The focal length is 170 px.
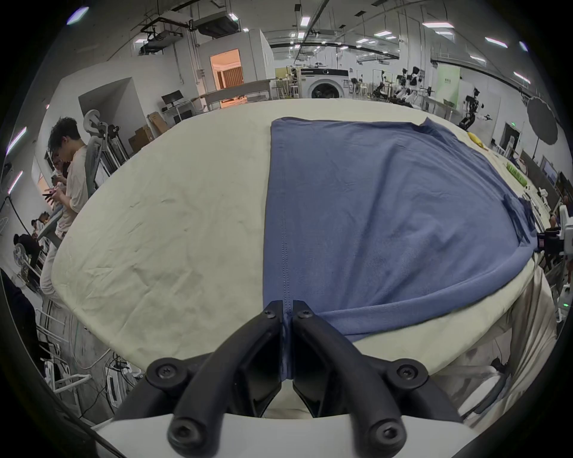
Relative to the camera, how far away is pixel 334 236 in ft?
0.58

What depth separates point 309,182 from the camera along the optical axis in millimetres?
211

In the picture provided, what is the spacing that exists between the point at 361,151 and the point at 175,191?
12.24 inches

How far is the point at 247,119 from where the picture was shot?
1.539 ft

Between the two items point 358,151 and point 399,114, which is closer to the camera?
point 358,151

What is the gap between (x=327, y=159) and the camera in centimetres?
24.4

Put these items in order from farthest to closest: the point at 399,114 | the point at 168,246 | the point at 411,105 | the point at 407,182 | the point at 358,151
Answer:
1. the point at 411,105
2. the point at 399,114
3. the point at 358,151
4. the point at 407,182
5. the point at 168,246

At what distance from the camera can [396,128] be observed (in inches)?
13.52

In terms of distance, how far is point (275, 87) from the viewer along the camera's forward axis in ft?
15.68

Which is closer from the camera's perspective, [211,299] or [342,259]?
[211,299]

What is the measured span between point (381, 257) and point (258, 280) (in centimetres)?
12.1

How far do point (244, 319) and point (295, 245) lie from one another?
8.7cm

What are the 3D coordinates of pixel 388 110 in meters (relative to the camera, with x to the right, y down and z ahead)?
(0.468, -0.550, 0.560)

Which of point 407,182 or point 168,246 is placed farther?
point 407,182

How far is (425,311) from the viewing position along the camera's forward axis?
0.12 meters

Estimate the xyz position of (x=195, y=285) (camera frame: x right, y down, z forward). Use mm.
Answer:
(-80, 49, 129)

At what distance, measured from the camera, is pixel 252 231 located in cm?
16.2

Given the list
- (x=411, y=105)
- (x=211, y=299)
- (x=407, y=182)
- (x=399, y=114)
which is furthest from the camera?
(x=411, y=105)

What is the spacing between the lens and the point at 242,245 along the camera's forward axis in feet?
0.50

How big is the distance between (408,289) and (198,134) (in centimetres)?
61.8

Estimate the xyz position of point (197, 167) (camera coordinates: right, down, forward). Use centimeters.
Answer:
(-15.8, -10.9, 26.0)

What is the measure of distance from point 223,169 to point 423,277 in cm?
30.4

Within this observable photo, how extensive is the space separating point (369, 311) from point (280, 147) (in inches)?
10.89
